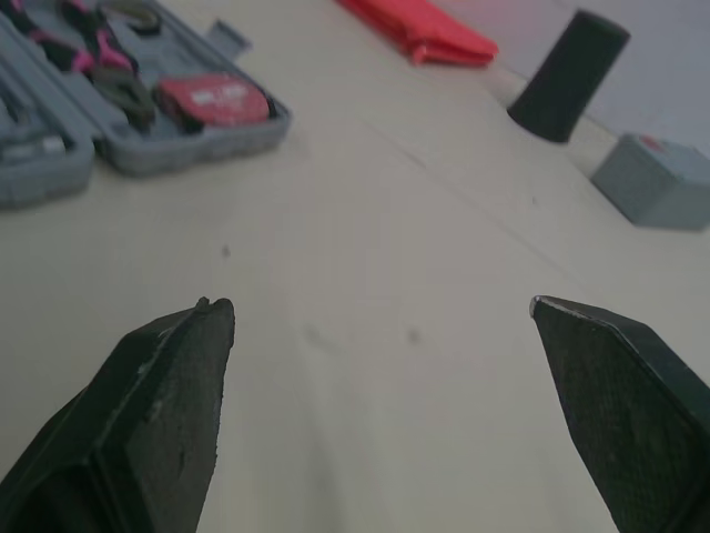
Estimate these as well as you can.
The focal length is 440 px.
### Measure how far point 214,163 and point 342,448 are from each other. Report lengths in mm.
180 mm

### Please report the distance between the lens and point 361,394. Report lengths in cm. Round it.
18 cm

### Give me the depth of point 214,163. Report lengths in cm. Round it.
26 cm

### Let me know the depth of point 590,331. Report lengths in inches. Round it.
3 in

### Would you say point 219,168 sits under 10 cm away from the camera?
No

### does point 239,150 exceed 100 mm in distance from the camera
Yes

